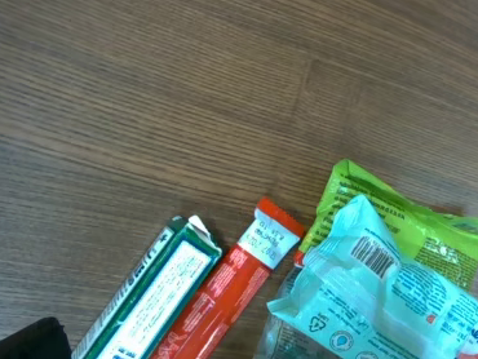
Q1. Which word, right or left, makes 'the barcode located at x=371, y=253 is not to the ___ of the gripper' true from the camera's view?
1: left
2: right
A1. 1

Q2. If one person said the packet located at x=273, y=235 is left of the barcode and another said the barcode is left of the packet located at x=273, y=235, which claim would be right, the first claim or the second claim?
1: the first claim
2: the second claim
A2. 1

